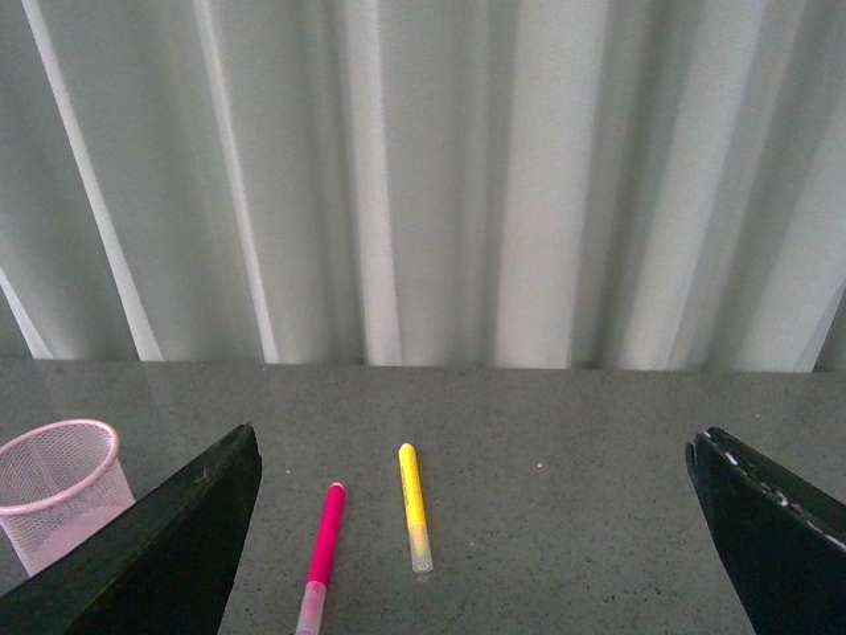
The gripper, to aim squarely at the yellow marker @ (x=413, y=495), must move in the image down.
The horizontal offset in the image from the tool tip to the yellow marker @ (x=413, y=495) is 2 centimetres to the left.
In the gripper frame, the pink pen @ (x=333, y=509)'s up/down displacement from the approach line is 29 centimetres down.
In the left-right direction, the cup @ (x=69, y=453) is displaced from the claw by 29 centimetres to the left.
Seen from the camera, the pink pen @ (x=333, y=509) lies at a depth of 44 centimetres.
Measured against the claw, the pink pen @ (x=333, y=509) lies left.
The approach-axis offset between the TCP and the cup @ (x=69, y=453) is 23 centimetres.
